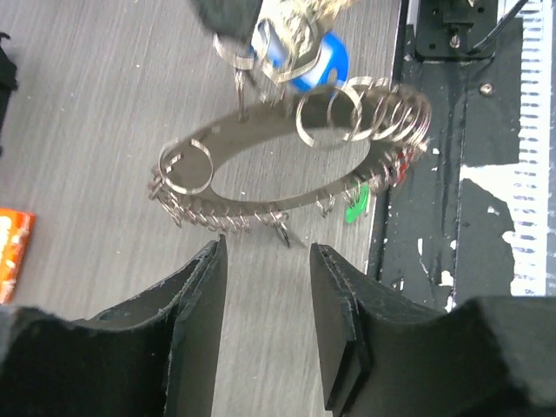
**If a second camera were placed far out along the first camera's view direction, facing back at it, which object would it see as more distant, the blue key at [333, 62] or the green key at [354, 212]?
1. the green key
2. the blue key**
2

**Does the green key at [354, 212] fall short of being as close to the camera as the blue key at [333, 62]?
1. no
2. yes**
2

